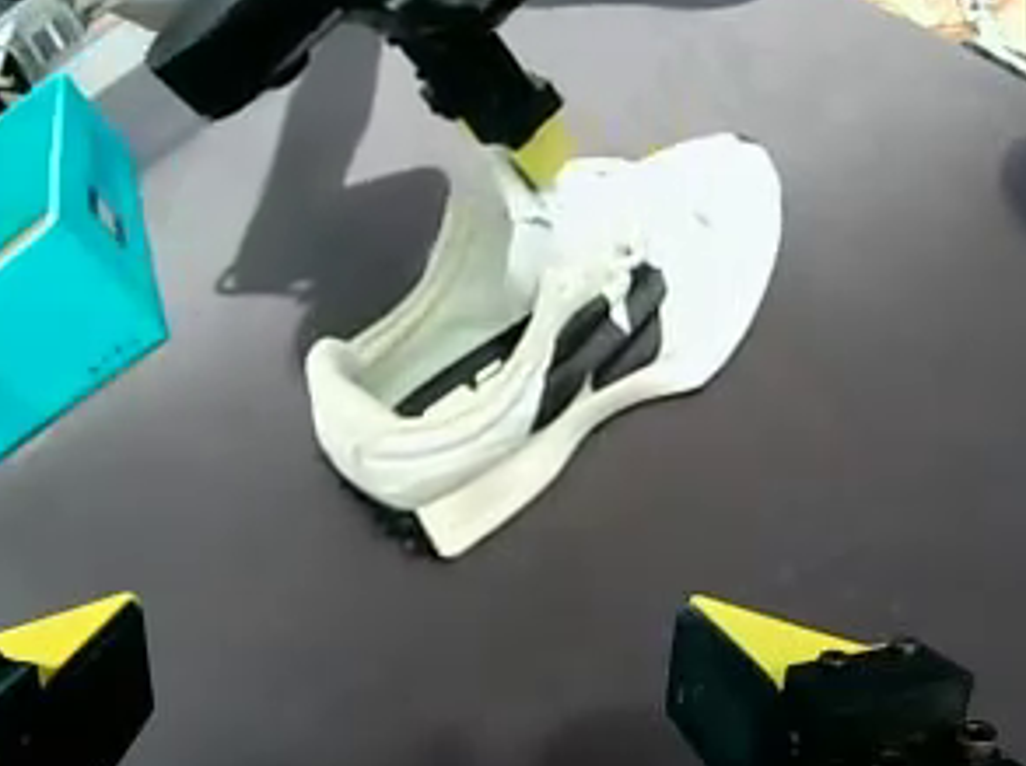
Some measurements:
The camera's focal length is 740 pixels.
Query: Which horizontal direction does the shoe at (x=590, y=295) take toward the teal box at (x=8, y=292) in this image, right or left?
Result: Left
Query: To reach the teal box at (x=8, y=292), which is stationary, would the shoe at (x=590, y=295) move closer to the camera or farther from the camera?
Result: Farther
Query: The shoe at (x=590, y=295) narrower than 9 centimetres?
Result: No
